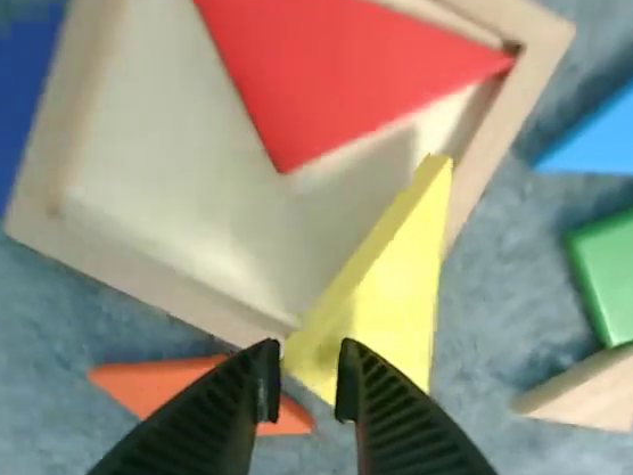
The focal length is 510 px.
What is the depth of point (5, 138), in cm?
15.3
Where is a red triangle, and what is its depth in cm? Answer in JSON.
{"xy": [325, 65], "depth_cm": 13.6}
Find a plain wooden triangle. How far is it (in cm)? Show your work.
Location: (598, 390)
Edge pixels: (583, 361), (604, 430)
Span in the image = √((604 - 583)² + (430 - 361)²) = 72 px
Real span ≈ 2.1 cm
Distance = focal length × real span / span in the image = 510 × 2.1 / 72 = 14.9 cm
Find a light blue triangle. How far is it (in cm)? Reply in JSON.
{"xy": [616, 133], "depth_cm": 13.4}
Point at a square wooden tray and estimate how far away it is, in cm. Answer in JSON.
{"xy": [166, 180], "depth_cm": 15.4}
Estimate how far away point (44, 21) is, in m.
0.14
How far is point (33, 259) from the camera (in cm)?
16.9
